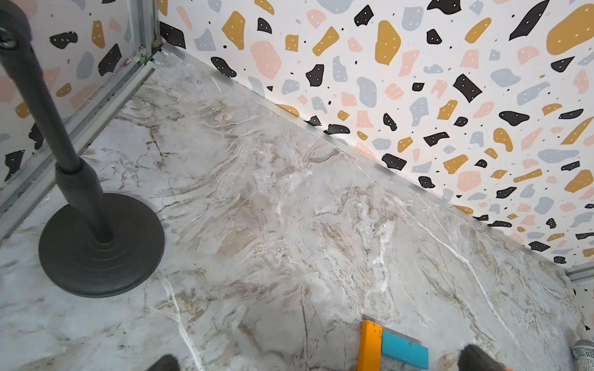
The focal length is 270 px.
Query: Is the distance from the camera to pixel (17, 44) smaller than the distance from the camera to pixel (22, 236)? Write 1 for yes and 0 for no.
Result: 1
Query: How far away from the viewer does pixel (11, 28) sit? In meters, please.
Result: about 0.123 metres
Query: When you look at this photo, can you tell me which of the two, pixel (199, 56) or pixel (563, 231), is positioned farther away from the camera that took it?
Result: pixel (563, 231)
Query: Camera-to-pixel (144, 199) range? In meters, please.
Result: about 0.361 metres
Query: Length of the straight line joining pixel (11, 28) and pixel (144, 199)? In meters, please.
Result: about 0.263 metres
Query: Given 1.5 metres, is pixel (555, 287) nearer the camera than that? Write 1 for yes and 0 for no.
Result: 1
